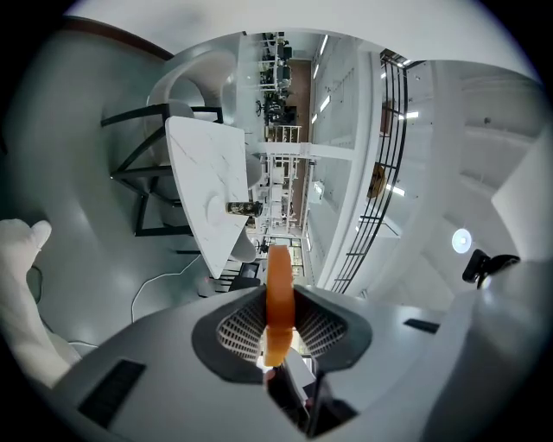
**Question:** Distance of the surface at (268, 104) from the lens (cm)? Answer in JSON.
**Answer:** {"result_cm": 479.5}

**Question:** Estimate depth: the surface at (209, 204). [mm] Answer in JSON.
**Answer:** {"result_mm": 502}

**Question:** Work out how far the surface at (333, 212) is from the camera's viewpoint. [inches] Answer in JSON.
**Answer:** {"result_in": 128.6}

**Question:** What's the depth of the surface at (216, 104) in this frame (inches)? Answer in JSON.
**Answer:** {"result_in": 24.0}

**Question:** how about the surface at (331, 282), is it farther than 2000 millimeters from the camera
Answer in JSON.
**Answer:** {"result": true}

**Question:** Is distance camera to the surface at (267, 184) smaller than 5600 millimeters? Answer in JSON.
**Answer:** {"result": true}

